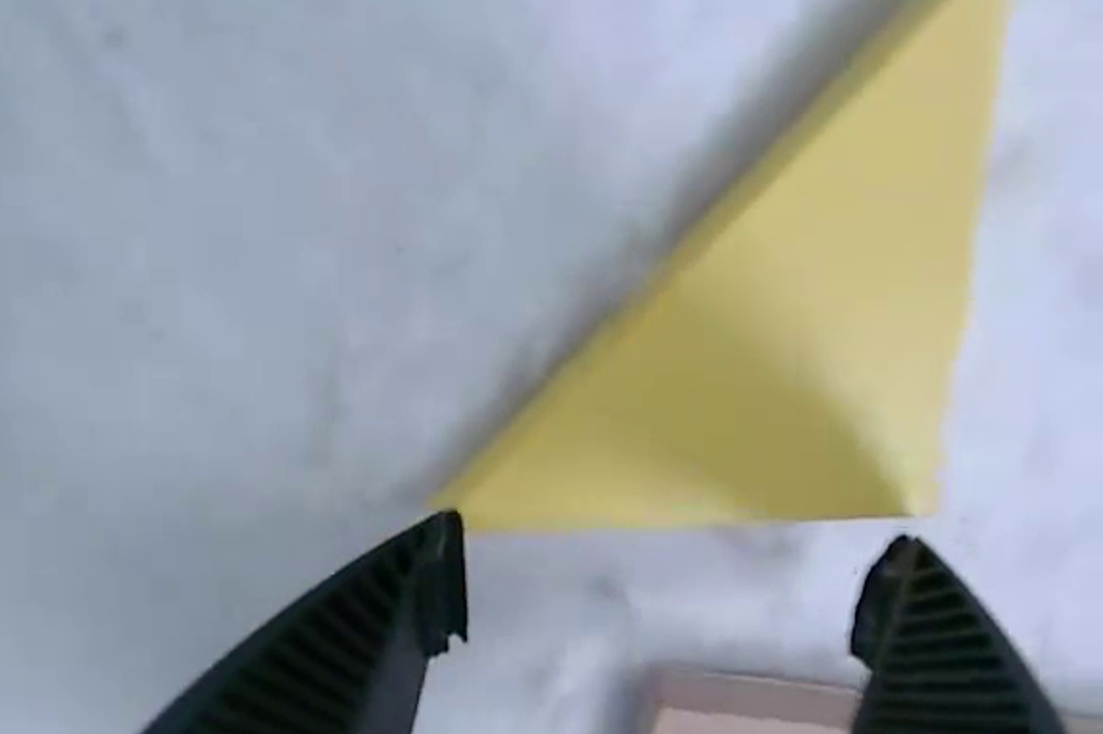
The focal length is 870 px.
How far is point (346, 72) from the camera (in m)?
0.134
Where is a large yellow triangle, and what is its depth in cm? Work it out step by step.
Pixel: (771, 381)
Edge pixels: (705, 218), (937, 440)
Size in the image = √((937 − 705)² + (440 − 218)²) = 321 px
Physical size ≈ 5.4 cm
Distance from the camera = focal length × physical size / size in the image = 870 × 5.4 / 321 = 14.6 cm
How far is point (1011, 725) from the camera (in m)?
0.086
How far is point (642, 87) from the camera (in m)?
0.132
